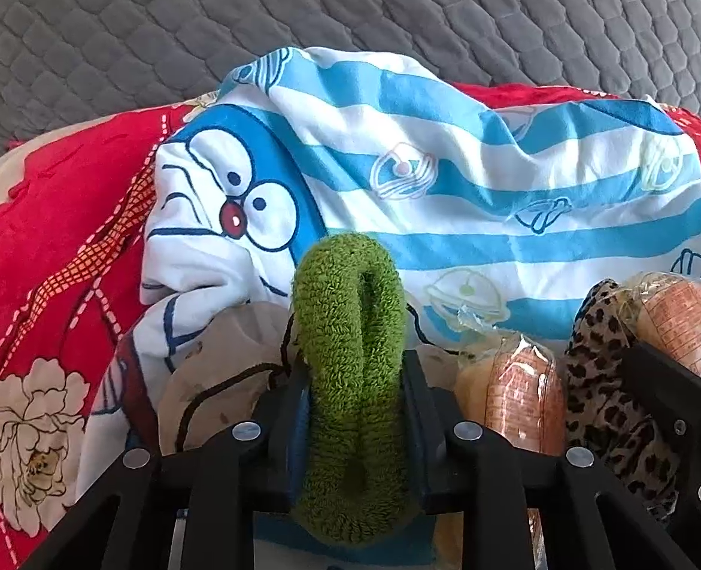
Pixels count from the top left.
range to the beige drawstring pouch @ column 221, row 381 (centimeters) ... 10.2
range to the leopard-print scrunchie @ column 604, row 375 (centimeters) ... 11.0
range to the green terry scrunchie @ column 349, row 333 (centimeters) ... 10.4
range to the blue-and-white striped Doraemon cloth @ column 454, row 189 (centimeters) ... 17.7
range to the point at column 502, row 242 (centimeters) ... 18.4
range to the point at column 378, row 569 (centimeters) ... 10.2
